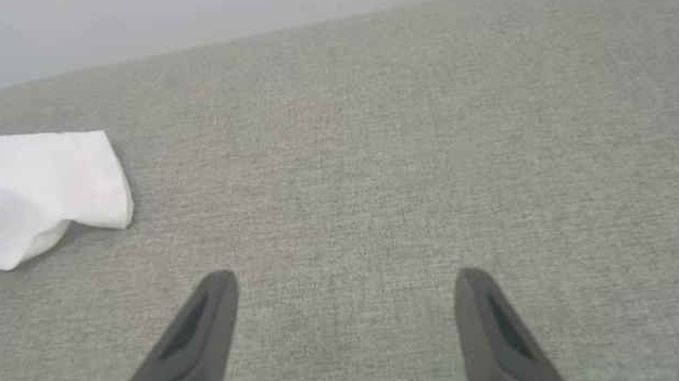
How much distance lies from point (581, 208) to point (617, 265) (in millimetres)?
24

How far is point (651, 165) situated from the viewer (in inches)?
7.69

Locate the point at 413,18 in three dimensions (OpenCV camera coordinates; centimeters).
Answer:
(3.9, -9.2, 28.7)

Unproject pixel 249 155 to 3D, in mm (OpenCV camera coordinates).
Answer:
(-39, -15, 228)

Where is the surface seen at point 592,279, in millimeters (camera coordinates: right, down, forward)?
(78, 28, 167)

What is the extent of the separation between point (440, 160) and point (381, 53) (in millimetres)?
83

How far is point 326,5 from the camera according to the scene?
48.3 centimetres

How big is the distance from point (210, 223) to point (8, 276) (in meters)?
0.082

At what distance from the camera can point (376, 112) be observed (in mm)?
235

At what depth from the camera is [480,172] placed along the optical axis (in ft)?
0.666

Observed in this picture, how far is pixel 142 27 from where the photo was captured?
0.485m

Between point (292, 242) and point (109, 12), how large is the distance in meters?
0.382

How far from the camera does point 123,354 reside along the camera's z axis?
6.79 inches

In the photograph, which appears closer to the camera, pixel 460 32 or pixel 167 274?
pixel 167 274

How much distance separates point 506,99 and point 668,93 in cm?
6.5

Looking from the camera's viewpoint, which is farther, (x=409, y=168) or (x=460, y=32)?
(x=460, y=32)

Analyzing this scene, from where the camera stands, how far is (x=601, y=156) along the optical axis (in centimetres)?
20.1

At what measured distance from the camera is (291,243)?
0.631ft

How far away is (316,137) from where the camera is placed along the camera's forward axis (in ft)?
0.752

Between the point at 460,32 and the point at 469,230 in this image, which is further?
the point at 460,32
